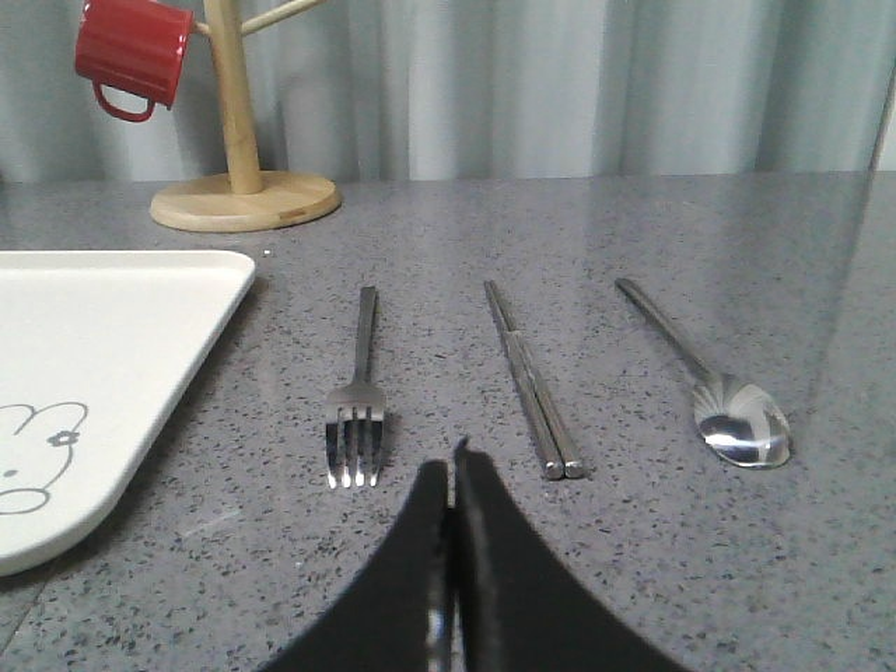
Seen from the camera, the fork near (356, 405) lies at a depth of 27.4 centimetres.
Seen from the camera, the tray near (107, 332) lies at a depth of 36.4 centimetres.
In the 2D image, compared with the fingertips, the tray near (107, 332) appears higher.
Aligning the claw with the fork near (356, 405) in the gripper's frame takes 3.9 centimetres left and 5.7 centimetres down.
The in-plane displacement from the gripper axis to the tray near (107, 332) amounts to 18.1 centimetres left and 6.3 centimetres down.
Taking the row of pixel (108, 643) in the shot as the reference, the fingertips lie above it.
